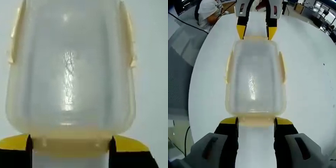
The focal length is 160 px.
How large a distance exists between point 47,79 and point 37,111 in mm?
39

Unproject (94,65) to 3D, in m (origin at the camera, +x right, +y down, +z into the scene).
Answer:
(0.012, -0.022, 0.189)

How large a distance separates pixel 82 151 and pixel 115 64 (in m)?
0.116

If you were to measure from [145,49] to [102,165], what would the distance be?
0.175m

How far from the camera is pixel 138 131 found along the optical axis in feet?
0.652

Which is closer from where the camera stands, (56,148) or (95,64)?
(56,148)

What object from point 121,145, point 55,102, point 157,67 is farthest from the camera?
point 157,67

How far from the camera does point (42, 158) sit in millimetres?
176

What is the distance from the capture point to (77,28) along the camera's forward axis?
0.192m

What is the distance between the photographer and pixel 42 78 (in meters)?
0.180

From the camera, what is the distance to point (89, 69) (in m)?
0.188

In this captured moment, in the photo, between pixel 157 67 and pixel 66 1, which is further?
pixel 157 67

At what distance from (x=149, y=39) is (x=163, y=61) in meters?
0.041

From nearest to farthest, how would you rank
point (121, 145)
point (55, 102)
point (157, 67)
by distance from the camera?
point (121, 145) → point (55, 102) → point (157, 67)

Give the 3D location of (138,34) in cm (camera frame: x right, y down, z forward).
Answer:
(8.8, -7.7, 23.4)

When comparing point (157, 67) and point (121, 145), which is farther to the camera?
point (157, 67)

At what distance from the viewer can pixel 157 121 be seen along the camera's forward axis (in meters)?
0.205

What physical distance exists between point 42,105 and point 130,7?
0.708ft

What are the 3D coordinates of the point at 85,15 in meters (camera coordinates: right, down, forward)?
(0.002, -0.089, 0.194)

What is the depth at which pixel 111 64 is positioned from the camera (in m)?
0.193

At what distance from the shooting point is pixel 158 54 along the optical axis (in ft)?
0.756

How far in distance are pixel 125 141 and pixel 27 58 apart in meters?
0.143

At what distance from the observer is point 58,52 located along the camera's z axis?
7.37 inches
